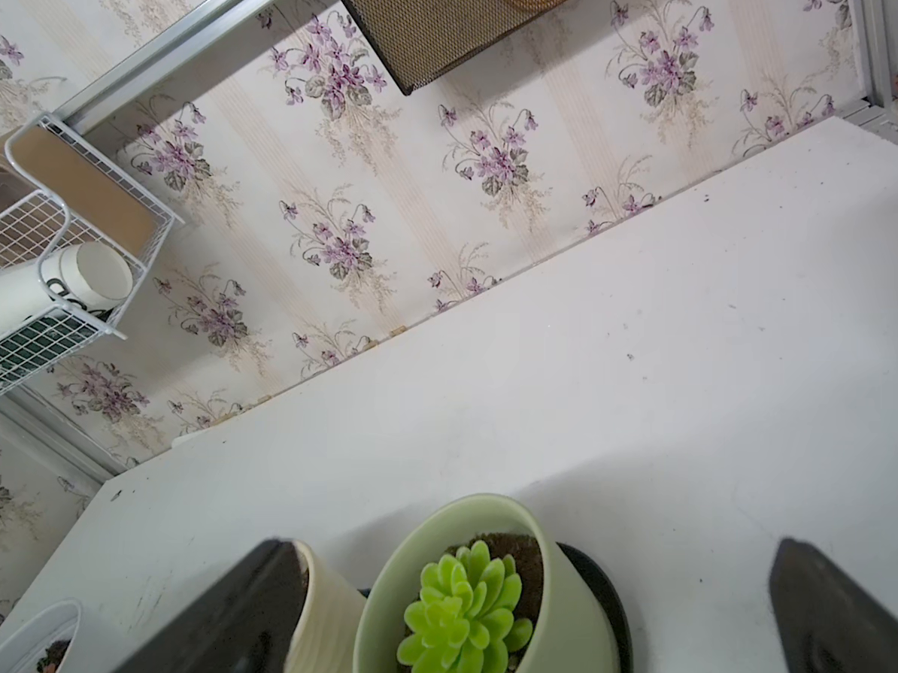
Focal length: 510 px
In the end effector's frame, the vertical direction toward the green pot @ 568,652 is down.
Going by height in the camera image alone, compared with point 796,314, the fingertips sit lower.
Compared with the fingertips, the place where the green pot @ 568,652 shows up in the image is lower.
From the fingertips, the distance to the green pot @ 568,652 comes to 15.1 cm.
